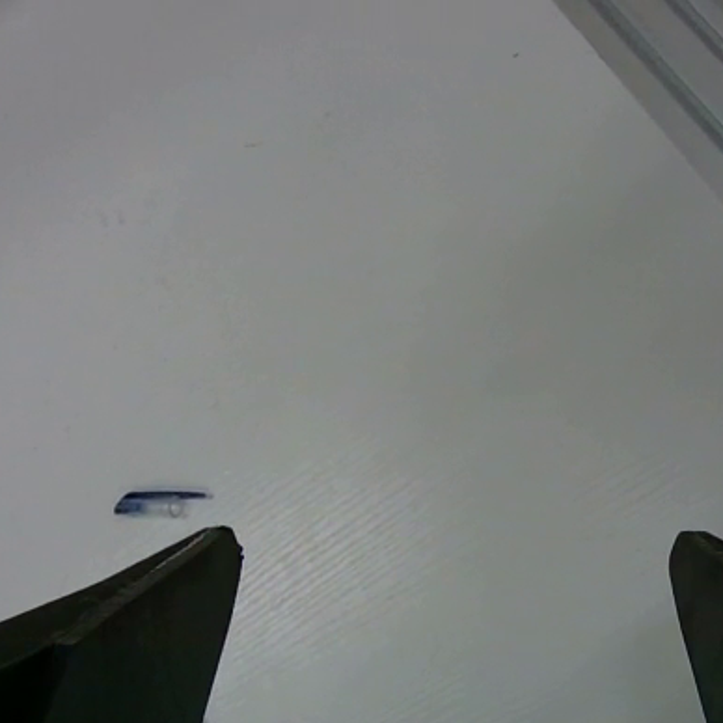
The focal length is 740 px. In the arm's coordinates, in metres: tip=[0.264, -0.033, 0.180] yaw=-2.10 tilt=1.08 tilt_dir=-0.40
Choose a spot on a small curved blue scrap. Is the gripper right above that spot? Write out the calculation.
Small curved blue scrap: pixel (140, 502)
Where the gripper would land: (552, 577)
Gap right in the image ~ -0.211 m
Gap up in the image ~ 0.040 m
Image right, in the arm's axes = (cos(yaw), sin(yaw)) = (cos(-2.10), sin(-2.10)) = (-0.505, -0.863)
Image up, in the arm's axes = (-sin(yaw), cos(yaw)) = (0.863, -0.505)
Move = gap right * image right + gap up * image up = -0.211 * (-0.505, -0.863) + 0.040 * (0.863, -0.505) = (0.141, 0.162) m
Goal = tip + move = (0.264, -0.033) + (0.141, 0.162) = (0.405, 0.129) m
Length of the move = sqrt(0.141**2 + 0.162**2) = 0.215 m
Lined up (within 0.02 m)? 0.215 >= 0.02, so no
